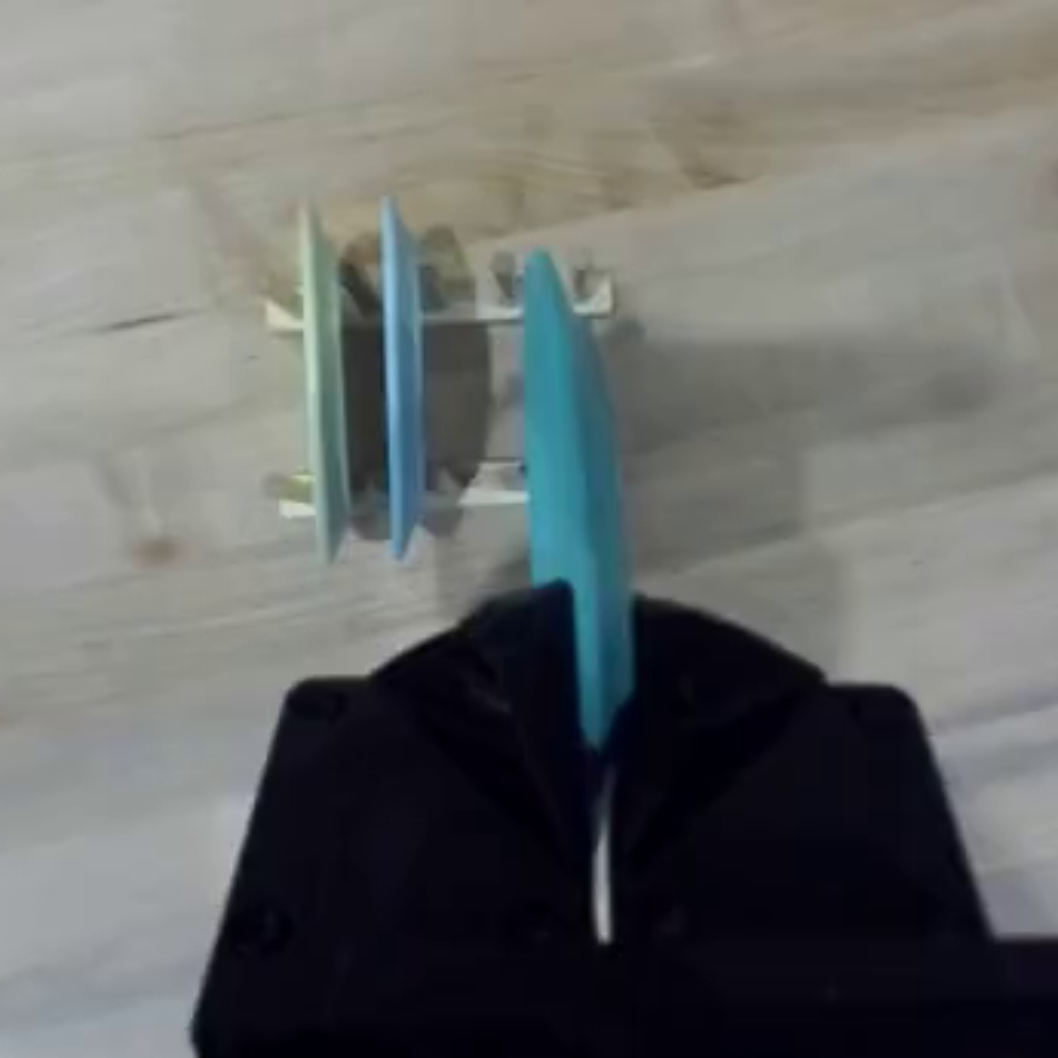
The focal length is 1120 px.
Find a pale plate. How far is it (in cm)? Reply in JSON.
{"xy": [320, 369], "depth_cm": 30.8}
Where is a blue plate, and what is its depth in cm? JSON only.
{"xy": [397, 369], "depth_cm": 30.8}
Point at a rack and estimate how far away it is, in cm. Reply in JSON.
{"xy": [486, 381], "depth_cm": 42.4}
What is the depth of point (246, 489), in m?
0.424
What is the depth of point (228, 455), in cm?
42.3
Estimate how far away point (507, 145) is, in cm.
42.4
